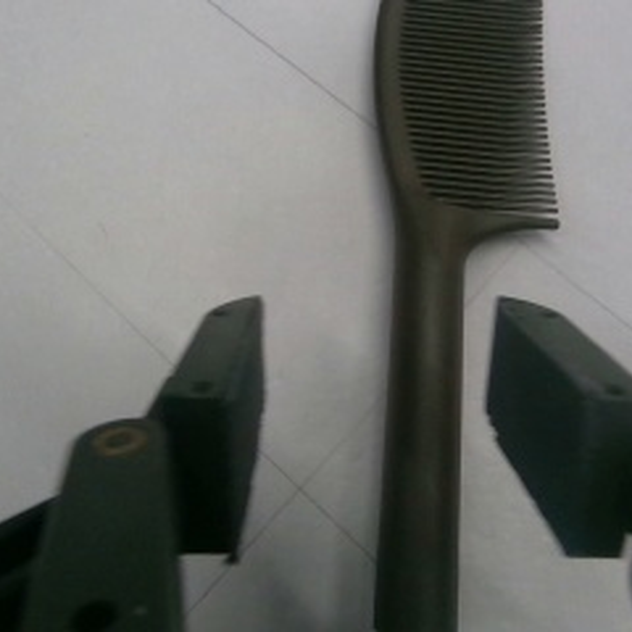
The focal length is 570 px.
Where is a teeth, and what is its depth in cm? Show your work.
Location: (472, 43)
Opposite edges: (405, 111), (544, 102)
Apparent size = √((544 − 405)² + (111 − 102)²) = 139 px
Real size ≈ 4.3 cm
Distance = focal length × real size ÷ apparent size = 570 × 4.3 ÷ 139 = 17.6 cm
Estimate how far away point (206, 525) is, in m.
0.076
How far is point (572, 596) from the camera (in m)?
0.142
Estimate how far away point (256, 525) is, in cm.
14.9
